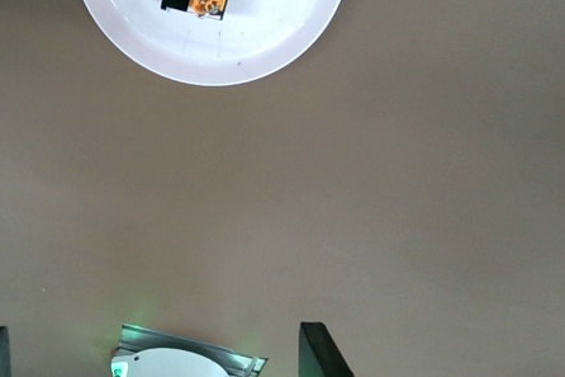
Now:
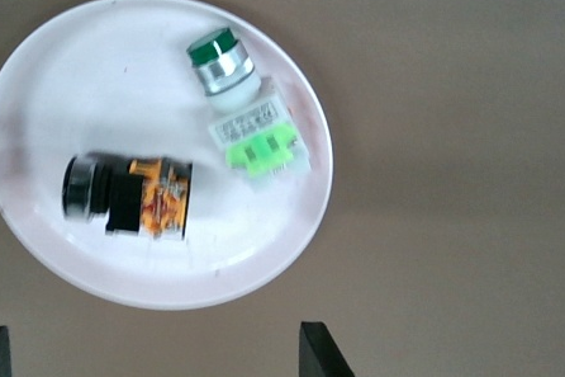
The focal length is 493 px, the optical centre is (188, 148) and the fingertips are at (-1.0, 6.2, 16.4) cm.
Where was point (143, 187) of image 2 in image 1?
out of view
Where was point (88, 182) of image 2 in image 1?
out of view
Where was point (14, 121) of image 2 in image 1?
out of view
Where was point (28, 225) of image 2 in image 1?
[95, 0]
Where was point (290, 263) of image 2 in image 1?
[300, 55]
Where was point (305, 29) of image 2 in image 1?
out of view
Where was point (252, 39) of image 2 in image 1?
out of view
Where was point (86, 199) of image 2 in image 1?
out of view
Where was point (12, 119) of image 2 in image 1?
out of view
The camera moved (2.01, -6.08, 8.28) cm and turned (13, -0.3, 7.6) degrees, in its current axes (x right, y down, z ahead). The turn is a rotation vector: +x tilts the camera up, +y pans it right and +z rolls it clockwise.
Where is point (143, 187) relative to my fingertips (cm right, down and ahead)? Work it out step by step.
Same point in image 1: out of view, so can't triangulate
Estimated depth ≈ 25.7 cm
Right of the camera = (x - centre x) × depth / focal length = (143 - 188) × 25.7 / 493 = -2.3 cm
Down from the camera = (y - centre y) × depth / focal length = (187 - 148) × 25.7 / 493 = 2.0 cm
Offset = (right, down, depth) - fingertips = (-2.3, 2.0, 25.7) - (-1.0, 6.2, 16.4) = (-1.3, -4.2, 9.3) cm
Between the fingers? no
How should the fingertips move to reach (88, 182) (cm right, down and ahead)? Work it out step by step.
Same point in image 1: out of view, so can't triangulate
Estimated depth ≈ 25.7 cm
Right of the camera = (x - centre x) × depth / focal length = (88 - 188) × 25.7 / 493 = -5.2 cm
Down from the camera = (y - centre y) × depth / focal length = (182 - 148) × 25.7 / 493 = 1.8 cm
Offset = (right, down, depth) - fingertips = (-5.2, 1.8, 25.7) - (-1.0, 6.2, 16.4) = (-4.2, -4.4, 9.3) cm
Between the fingers? no
